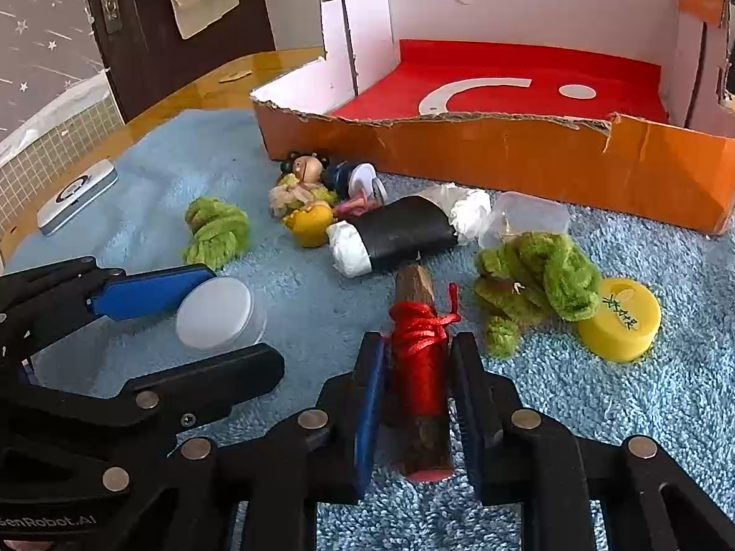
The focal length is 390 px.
Query: An arrow in the image starts at the black-and-white roll and ends at the yellow cap seen at x=621, y=332. Ignoring vertical movement, which way does it point, left or right?
Result: Right
Query: With a horizontal ruler's zero at the left edge of the photo, which has the smaller reading, the yellow cap seen at x=621, y=332 or the black-and-white roll?
Result: The black-and-white roll
Query: Which way does the fluffy blue towel seen at x=724, y=396 travel if it's shoved outward, away from the photo's middle, left or right?
Result: Right
